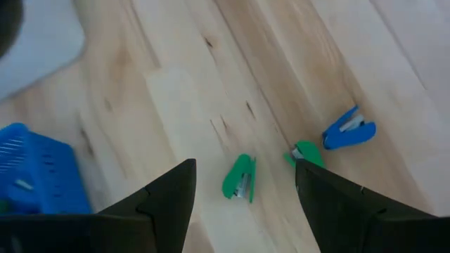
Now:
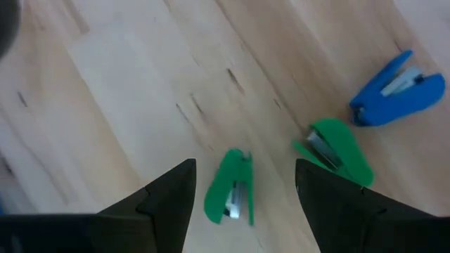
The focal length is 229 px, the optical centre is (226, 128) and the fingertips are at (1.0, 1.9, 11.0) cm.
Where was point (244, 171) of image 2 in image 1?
[250, 167]
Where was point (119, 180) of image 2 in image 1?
[164, 165]
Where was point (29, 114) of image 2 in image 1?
[110, 114]
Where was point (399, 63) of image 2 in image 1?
[350, 112]
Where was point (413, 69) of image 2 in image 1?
[359, 117]
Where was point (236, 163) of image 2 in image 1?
[245, 162]
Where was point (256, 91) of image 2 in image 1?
[263, 118]
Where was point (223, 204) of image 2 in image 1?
[234, 187]
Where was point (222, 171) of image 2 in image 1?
[236, 166]
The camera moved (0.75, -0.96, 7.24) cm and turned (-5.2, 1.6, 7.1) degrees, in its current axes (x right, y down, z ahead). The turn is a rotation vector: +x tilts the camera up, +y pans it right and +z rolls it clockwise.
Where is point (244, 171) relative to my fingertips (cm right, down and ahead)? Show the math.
In image 1: (250, 167)
Lens distortion: small
With the camera's turn undone = (250, 167) rotated by (5.2, -1.6, -7.1) degrees = (247, 143)
Disparity in y = 143 − 171 = -28 px
Pixels from centre = 143 − 128 = 15 px
Depth = (focal length × move down − pixels from centre × move ahead) ÷ disparity = (229 × (-0.96) − 15 × 7.24) ÷ (-28) = (-219.84 − 108.6) ÷ (-28) = -328.44 ÷ (-28) = 11.7 cm
Right of the camera = (x − centre x) × depth ÷ focal length = (244 − 226) × 11.7 ÷ 229 = 0.9 cm
Down from the camera = (y − centre y) × depth ÷ focal length = (171 − 128) × 11.7 ÷ 229 = 2.2 cm
Offset = (right, down, depth) − fingertips = (0.9, 2.2, 11.7) − (1.0, 1.9, 11.0) = (-0.1, 0.3, 0.7) cm
Would closing now pinch that exact spot? maybe
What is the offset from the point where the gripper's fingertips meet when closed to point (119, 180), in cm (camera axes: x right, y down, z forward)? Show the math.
In image 1: (164, 165)
Lens distortion: small
With the camera's turn undone = (164, 165) rotated by (5.2, -1.6, -7.1) degrees = (162, 152)
Disparity in x = 162 − 119 = 43 px
Pixels from centre = 162 − 226 = -64 px
Depth = (focal length × move right − pixels from centre × move ahead) ÷ disparity = (229 × 0.75 − (-64) × 7.24) ÷ 43 = (171.75 − (-463.36)) ÷ 43 = 635.11 ÷ 43 = 14.8 cm
Right of the camera = (x − centre x) × depth ÷ focal length = (119 − 226) × 14.8 ÷ 229 = -6.9 cm
Down from the camera = (y − centre y) × depth ÷ focal length = (180 − 128) × 14.8 ÷ 229 = 3.4 cm
Offset = (right, down, depth) − fingertips = (-6.9, 3.4, 14.8) − (1.0, 1.9, 11.0) = (-7.9, 1.5, 3.8) cm
Would closing now pinch that exact spot? no
